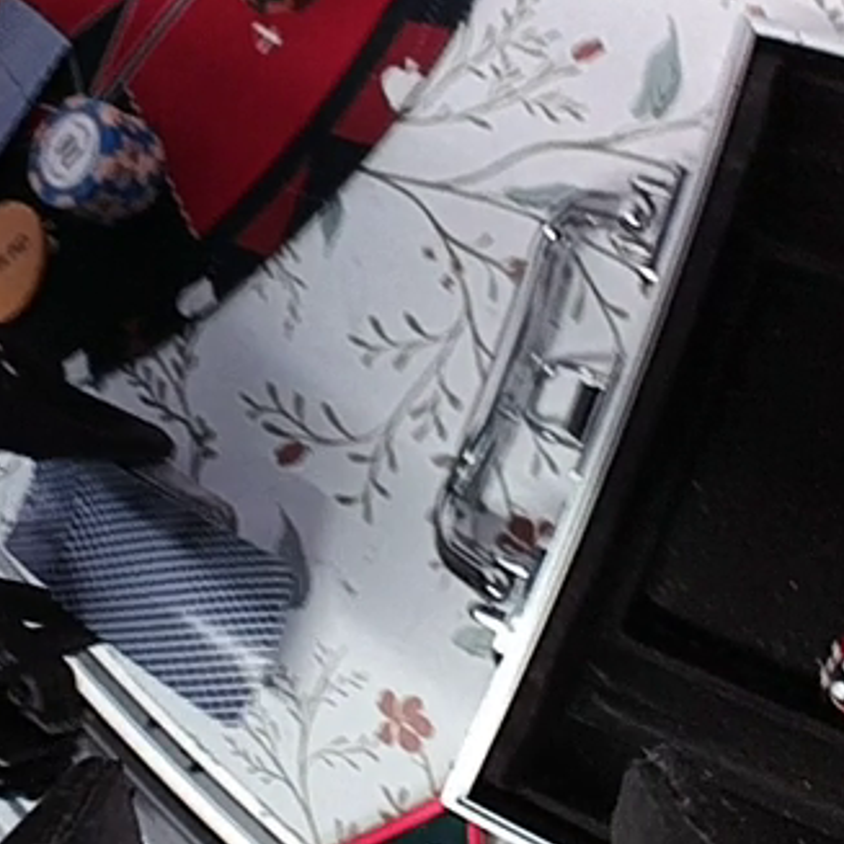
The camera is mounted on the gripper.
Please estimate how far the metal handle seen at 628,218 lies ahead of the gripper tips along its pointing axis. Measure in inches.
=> 5.2 inches
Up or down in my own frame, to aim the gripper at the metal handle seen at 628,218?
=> up
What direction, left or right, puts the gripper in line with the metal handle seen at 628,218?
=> right
